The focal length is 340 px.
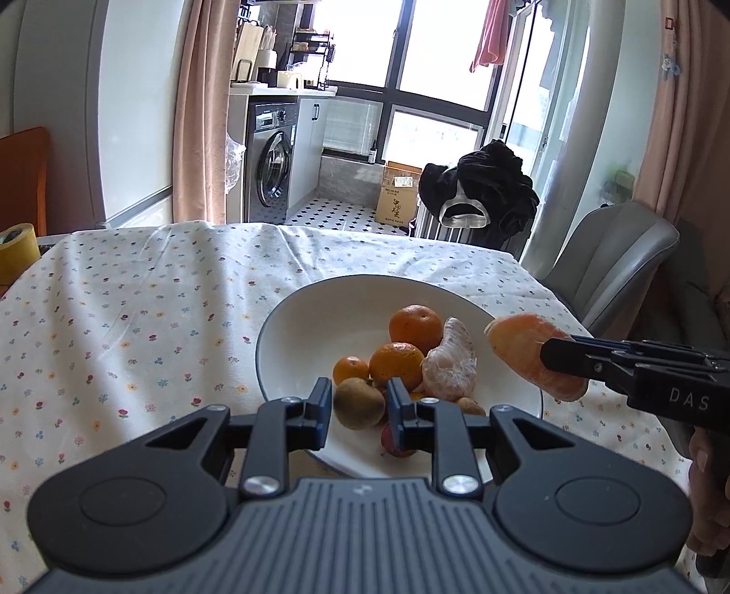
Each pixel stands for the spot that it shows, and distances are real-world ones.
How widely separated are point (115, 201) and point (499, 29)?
2050 millimetres

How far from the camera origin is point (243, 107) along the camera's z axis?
126.3cm

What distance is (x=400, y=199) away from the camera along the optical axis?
2.365 m

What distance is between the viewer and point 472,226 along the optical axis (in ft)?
3.752

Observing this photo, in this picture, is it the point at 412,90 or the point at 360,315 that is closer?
the point at 360,315

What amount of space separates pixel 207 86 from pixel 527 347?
1.202 meters

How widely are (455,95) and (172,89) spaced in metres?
2.206

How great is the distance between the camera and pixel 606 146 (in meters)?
0.913

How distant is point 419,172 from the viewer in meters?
2.400

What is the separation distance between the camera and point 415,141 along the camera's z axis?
256.6cm

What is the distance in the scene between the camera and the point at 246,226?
0.431 m

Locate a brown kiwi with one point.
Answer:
(358, 403)

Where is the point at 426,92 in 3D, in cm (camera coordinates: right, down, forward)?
(52.0, -167.2, 227.7)

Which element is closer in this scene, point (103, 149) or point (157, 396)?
point (157, 396)

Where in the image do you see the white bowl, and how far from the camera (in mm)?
(292,320), 252 mm

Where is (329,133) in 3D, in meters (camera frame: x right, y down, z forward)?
(-0.265, -1.435, 2.587)

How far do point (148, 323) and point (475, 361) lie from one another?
0.932 feet

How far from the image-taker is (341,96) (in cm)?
240.2

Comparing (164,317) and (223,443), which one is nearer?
(223,443)
